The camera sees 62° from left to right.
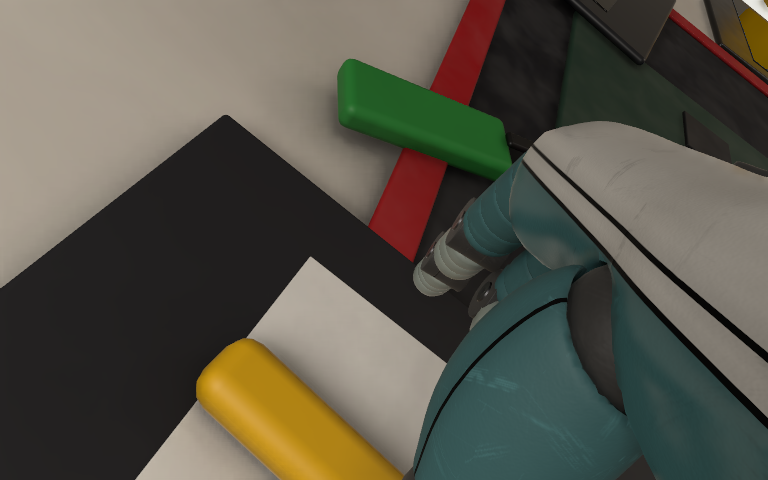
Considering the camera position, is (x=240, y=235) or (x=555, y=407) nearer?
(x=555, y=407)

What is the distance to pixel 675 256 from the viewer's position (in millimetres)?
74

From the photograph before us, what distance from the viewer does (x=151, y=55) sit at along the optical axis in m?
0.28

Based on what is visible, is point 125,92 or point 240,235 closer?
point 240,235

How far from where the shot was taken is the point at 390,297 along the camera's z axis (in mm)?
258

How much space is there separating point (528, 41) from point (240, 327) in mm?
339

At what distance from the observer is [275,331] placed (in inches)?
8.71

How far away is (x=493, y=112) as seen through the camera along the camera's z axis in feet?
1.26

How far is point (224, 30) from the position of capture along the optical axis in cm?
31.4

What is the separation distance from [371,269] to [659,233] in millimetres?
186

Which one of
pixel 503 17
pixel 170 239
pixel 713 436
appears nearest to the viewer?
pixel 713 436

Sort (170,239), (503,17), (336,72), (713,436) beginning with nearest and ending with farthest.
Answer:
(713,436) < (170,239) < (336,72) < (503,17)

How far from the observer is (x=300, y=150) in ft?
0.97

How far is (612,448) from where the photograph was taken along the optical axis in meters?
0.09

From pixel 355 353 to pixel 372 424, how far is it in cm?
2.6

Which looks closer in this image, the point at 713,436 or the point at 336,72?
the point at 713,436

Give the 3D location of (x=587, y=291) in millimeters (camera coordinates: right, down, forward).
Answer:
(28, 7, 88)

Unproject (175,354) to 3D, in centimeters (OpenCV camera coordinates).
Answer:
(-6.5, 3.6, 20.0)

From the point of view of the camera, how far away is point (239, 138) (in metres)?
0.26

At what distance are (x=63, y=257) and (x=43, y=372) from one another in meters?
0.04

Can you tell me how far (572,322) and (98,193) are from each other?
195 millimetres

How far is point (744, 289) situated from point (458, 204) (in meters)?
0.26

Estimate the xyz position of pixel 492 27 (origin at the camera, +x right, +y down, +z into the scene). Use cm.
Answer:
(7.4, -14.5, 43.8)
